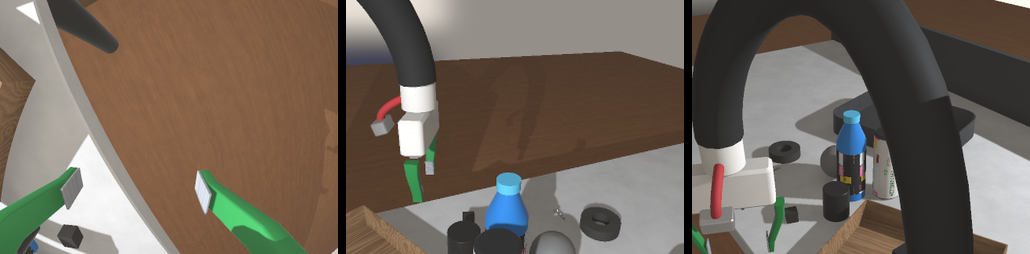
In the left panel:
Input: depth from camera for the surface at (248, 193)
(in centimeters) Just the number.
Output: 103.3
Input: Is the camera closer to the block near (70, 236) than to the surface at (68, 43)?
Output: Yes.
Input: which one closer to camera, the surface at (114, 205) or the surface at (273, 77)?
Output: surface at (114, 205)
Input: Which has the larger distance to the camera, the surface at (315, 233) or the surface at (255, 173)?
Output: surface at (315, 233)
